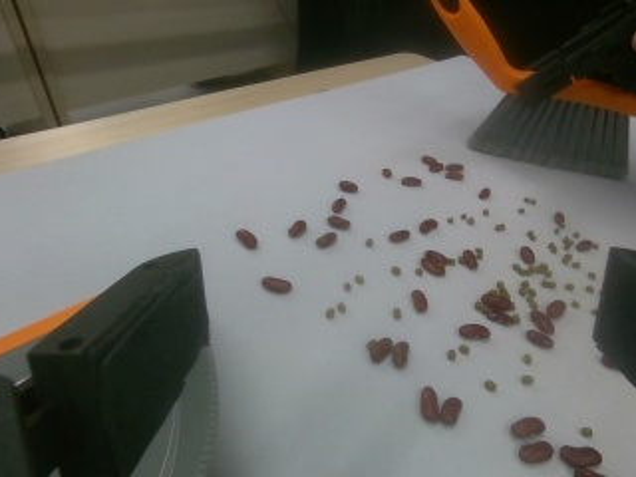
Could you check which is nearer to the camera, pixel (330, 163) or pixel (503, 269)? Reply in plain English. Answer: Of pixel (330, 163) and pixel (503, 269), the one in front from the camera's view is pixel (503, 269).
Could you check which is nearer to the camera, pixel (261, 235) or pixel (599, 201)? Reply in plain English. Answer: Of pixel (261, 235) and pixel (599, 201), the one in front from the camera's view is pixel (261, 235).
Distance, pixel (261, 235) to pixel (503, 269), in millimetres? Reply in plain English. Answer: The vector from pixel (261, 235) to pixel (503, 269) has a length of 159 millimetres.
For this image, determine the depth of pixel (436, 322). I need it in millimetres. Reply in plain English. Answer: The distance between the lens and pixel (436, 322) is 234 millimetres.
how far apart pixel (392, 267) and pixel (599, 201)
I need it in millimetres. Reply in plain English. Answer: The actual distance between pixel (392, 267) and pixel (599, 201) is close to 205 millimetres.
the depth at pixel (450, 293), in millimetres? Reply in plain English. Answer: The distance between the lens and pixel (450, 293) is 252 millimetres.
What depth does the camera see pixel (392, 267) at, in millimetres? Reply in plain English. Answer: The picture puts pixel (392, 267) at a depth of 268 millimetres.
